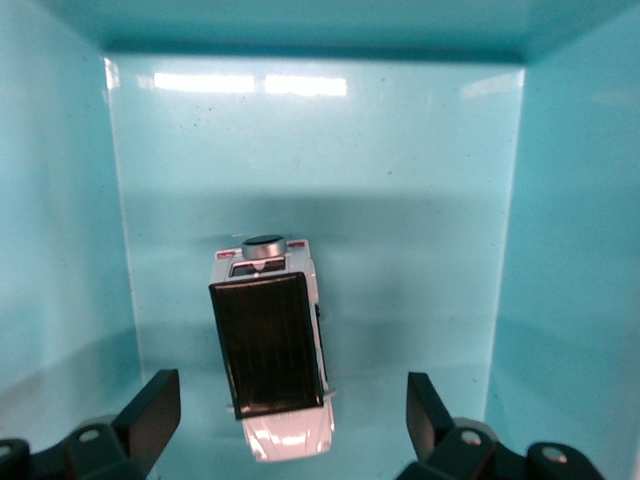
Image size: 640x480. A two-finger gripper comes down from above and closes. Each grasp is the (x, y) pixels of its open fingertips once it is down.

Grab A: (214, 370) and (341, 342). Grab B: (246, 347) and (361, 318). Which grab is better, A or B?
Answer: A

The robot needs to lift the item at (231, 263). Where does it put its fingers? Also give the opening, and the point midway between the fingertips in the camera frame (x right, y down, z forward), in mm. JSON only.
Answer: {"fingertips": [[207, 323], [334, 302]], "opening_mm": 68, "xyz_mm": [-27, 38, 205]}

